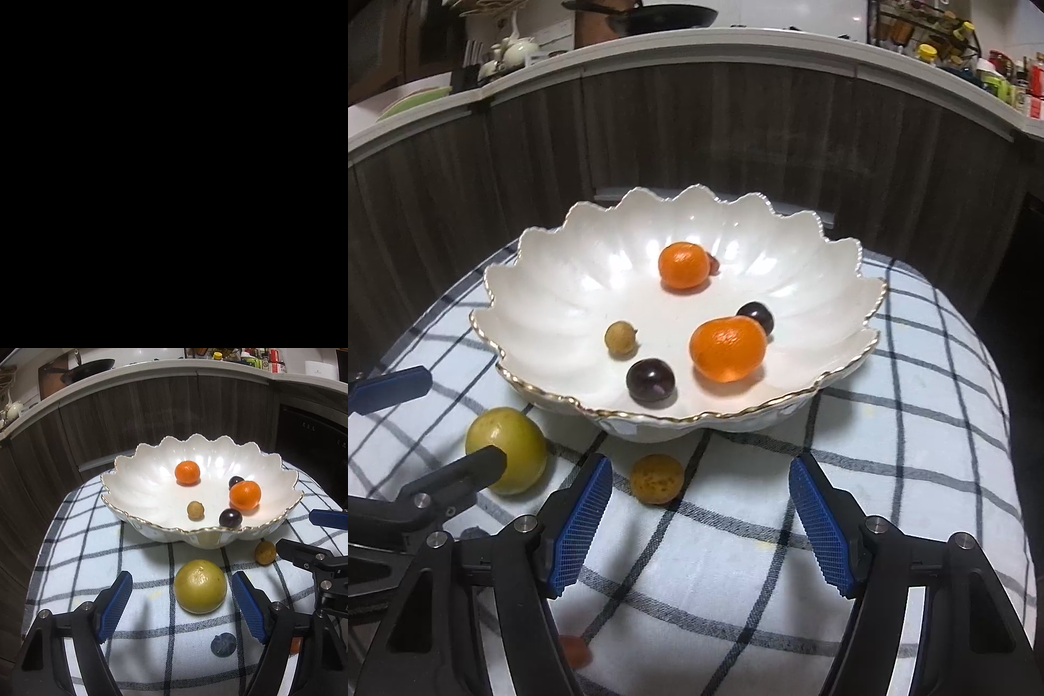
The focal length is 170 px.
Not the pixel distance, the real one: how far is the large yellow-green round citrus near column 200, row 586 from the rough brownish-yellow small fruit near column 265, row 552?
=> About 8.8 centimetres apart.
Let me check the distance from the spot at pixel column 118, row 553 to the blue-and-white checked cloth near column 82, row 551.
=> ~5.9 centimetres
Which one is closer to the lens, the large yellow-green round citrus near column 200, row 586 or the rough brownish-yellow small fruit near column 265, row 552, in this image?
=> The closer one is the large yellow-green round citrus.
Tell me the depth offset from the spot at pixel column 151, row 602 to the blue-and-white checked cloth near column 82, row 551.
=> It's 5.5 centimetres deeper.
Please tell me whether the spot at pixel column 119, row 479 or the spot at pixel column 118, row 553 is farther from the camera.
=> My answer is the spot at pixel column 119, row 479.
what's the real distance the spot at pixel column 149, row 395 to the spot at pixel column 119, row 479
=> Roughly 51.6 centimetres in a straight line.
